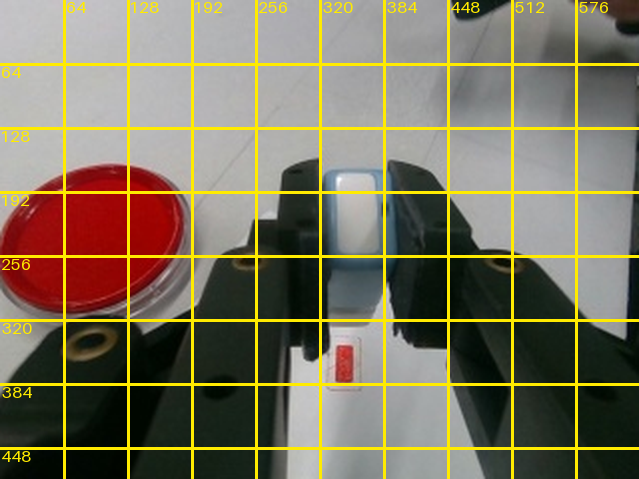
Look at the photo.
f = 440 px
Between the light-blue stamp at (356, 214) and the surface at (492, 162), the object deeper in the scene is the surface at (492, 162).
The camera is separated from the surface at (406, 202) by 95 mm.
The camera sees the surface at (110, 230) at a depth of 188 mm.
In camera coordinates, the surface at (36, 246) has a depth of 181 mm.
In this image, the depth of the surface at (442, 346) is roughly 93 mm.
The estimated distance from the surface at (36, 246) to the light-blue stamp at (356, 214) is 150 mm.
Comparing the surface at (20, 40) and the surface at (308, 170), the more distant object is the surface at (20, 40).
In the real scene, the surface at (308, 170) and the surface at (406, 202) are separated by 27 mm, point to point.
